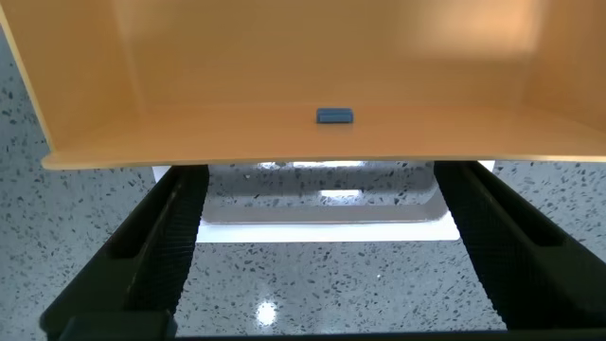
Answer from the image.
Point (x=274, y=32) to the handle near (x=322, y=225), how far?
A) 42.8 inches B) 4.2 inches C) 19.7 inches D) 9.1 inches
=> B
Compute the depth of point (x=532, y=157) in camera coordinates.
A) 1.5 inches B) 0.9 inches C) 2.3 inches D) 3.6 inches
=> D
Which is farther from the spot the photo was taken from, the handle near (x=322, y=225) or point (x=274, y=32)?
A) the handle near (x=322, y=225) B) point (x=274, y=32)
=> A
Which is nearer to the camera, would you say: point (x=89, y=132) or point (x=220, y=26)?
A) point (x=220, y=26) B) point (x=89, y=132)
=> B
